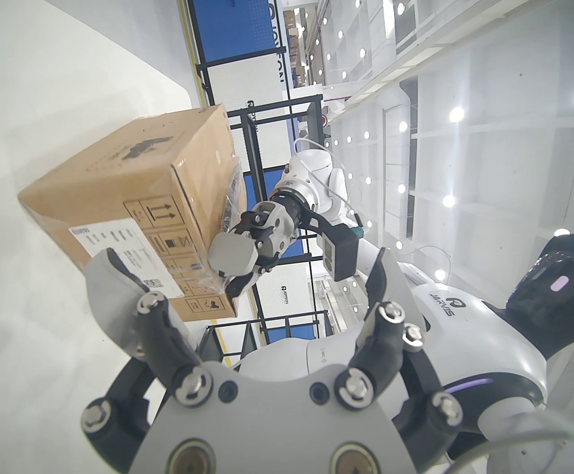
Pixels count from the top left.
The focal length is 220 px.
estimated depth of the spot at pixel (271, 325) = 368.5 centimeters
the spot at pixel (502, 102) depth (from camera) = 273.7 centimeters
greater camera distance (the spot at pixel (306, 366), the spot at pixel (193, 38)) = the spot at pixel (193, 38)
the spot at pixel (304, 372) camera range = 48.2 centimeters
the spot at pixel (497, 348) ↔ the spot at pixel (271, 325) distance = 360.6 centimeters
